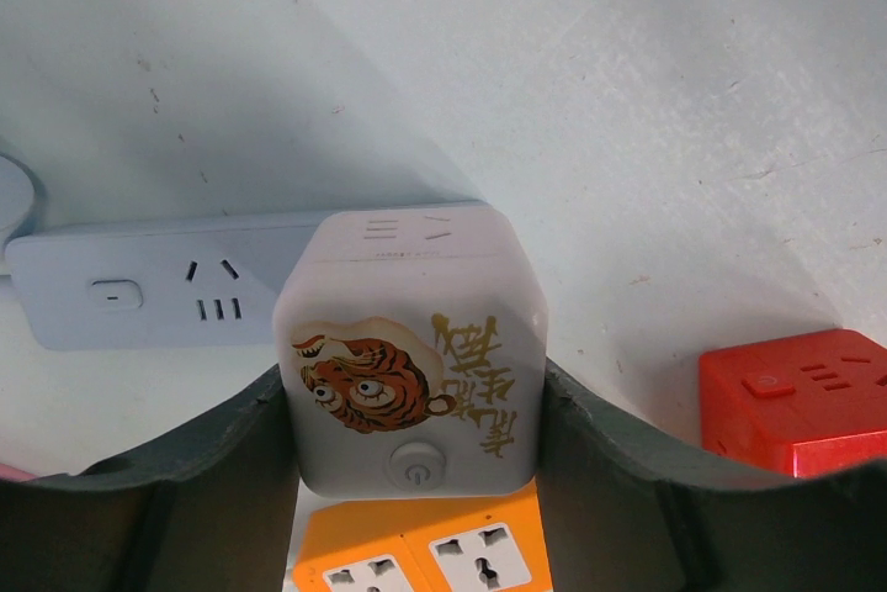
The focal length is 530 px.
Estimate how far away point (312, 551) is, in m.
0.23
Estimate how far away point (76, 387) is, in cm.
23.3
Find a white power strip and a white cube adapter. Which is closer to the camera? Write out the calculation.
White power strip: pixel (142, 284), depth ≈ 18.3 cm
White cube adapter: pixel (410, 308), depth ≈ 10.4 cm
Depths: 10.4 < 18.3
Closer: white cube adapter
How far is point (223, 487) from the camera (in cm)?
7.5
